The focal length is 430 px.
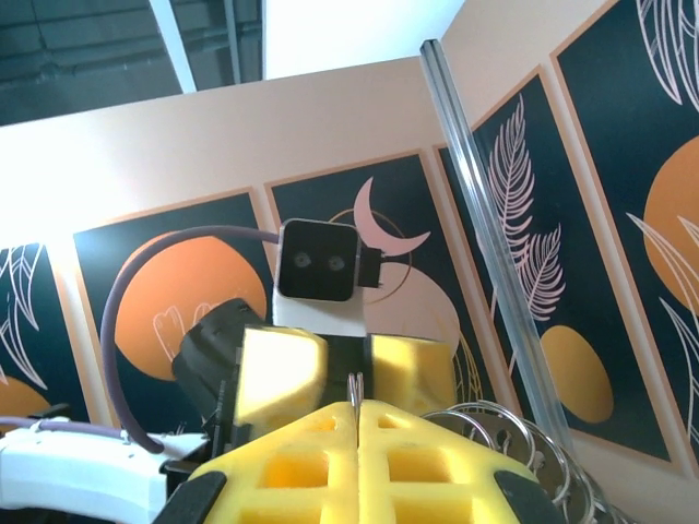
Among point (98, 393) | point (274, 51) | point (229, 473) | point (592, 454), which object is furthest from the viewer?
point (274, 51)

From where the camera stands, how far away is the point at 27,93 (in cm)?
258.6

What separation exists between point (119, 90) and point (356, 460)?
10.614ft

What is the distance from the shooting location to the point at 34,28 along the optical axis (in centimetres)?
259.2

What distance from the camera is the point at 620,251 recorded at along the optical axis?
23.73 inches

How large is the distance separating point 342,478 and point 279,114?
2.746ft

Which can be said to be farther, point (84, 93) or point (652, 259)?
point (84, 93)

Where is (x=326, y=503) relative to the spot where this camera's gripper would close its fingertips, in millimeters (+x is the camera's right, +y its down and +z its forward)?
(-5, -3, -36)

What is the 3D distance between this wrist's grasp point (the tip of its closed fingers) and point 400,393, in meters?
0.063

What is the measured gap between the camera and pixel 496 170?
0.823 m

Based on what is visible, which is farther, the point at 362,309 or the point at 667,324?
the point at 667,324

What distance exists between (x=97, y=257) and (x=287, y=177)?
0.358 meters

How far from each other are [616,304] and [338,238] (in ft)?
1.889

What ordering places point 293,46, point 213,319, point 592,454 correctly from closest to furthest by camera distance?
point 213,319, point 592,454, point 293,46

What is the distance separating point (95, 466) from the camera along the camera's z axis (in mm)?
311

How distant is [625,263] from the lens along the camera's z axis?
602mm

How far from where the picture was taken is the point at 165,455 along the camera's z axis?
0.308 metres

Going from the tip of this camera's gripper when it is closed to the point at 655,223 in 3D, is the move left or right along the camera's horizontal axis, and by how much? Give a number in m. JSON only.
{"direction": "right", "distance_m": 0.387}

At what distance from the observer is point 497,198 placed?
846 millimetres

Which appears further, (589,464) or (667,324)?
(589,464)

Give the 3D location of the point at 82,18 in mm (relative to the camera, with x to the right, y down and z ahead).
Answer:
(-1659, -1546, 2657)

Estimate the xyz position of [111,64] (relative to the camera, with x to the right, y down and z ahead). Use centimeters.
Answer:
(-149.9, -127.4, 270.0)

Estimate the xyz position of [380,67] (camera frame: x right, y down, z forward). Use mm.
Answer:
(64, -407, 876)

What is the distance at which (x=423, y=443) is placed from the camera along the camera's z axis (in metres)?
0.071

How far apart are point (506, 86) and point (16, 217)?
2.810ft

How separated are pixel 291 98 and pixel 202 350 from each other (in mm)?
671

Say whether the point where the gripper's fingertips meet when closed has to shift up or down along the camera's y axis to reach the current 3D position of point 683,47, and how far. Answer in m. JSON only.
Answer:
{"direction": "up", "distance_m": 0.270}
